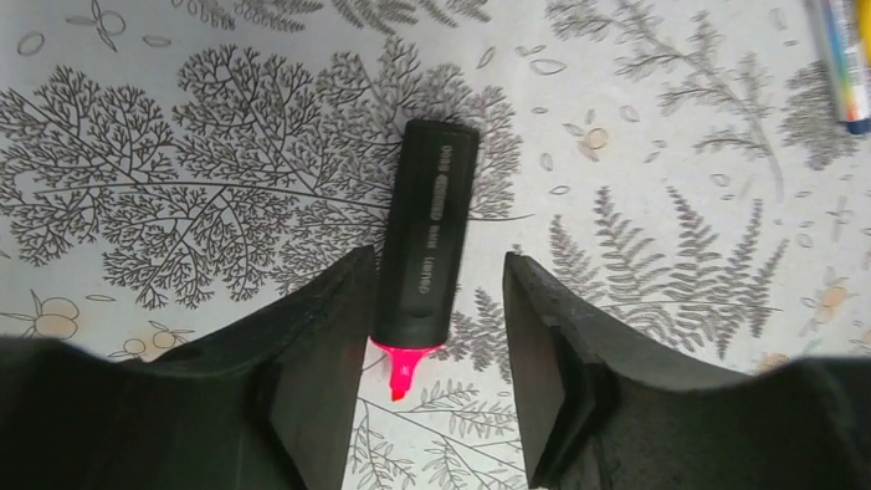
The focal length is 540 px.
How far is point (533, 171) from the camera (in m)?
0.182
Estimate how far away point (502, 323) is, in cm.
20.2
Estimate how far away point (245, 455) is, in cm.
6.0
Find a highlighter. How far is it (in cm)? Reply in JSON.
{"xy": [441, 144], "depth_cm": 15.8}
